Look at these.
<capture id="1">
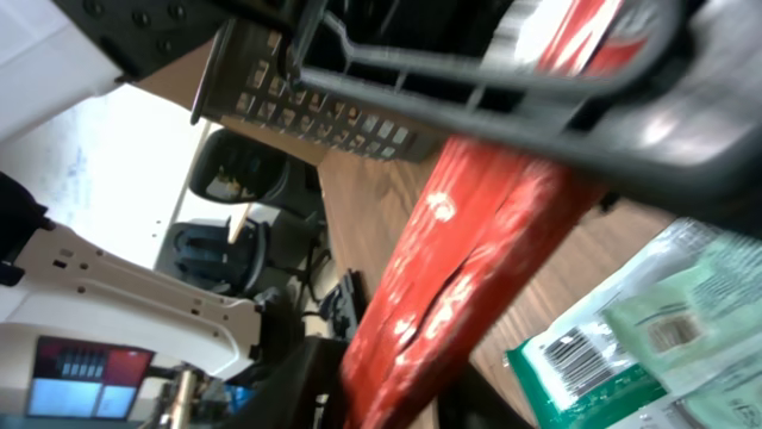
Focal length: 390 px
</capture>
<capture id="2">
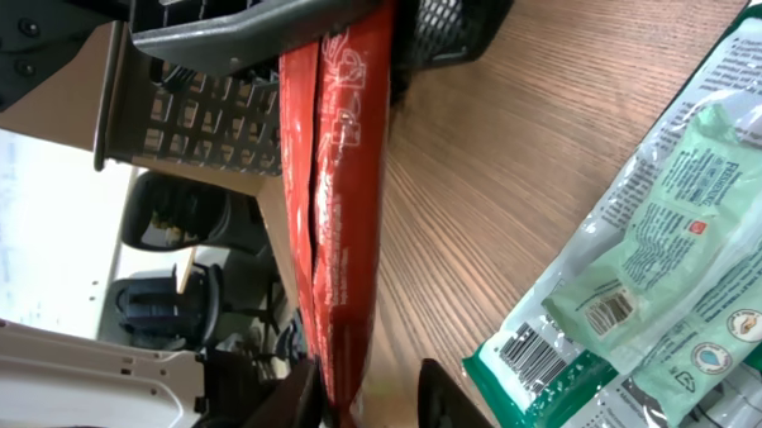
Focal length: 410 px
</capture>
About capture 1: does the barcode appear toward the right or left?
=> right
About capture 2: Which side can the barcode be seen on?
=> right
